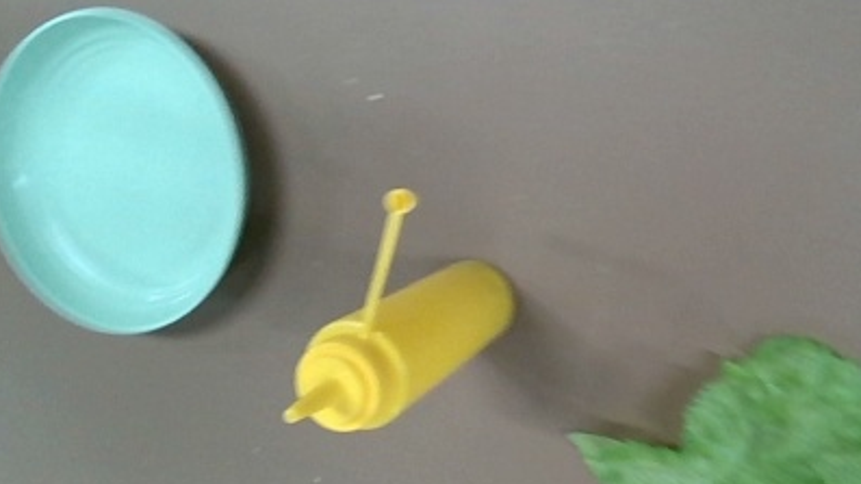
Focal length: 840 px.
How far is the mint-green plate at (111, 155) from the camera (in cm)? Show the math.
Physical size: about 19.8 cm
Edge pixels: (46, 25), (178, 318)
Size in pixels = sqrt((178 - 46)^2 + (318 - 25)^2) = 321 px
Distance from the camera = focal length * physical size / size in pixels = 840 * 19.8 / 321 = 51.8 cm
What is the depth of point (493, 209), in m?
0.465
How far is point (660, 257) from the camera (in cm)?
44.0
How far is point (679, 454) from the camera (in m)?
0.438
